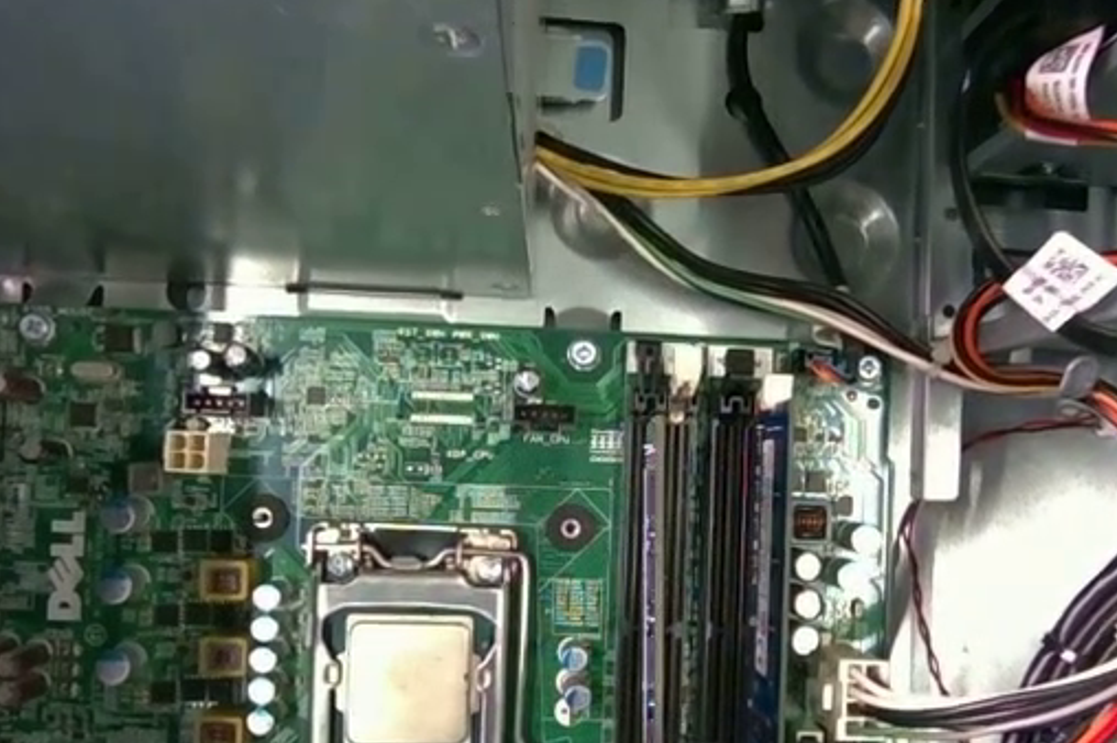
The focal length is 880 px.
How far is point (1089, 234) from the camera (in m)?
0.234
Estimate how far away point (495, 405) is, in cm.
21.8
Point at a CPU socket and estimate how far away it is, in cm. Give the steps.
Position in the image: (418, 603)
Opposite edges: (313, 671), (509, 671)
Size in the image = 509 - 313 = 196 px
Physical size ≈ 4.7 cm
Distance = focal length * physical size / size in the image = 880 * 4.7 / 196 = 21.1 cm
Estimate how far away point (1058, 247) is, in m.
0.147
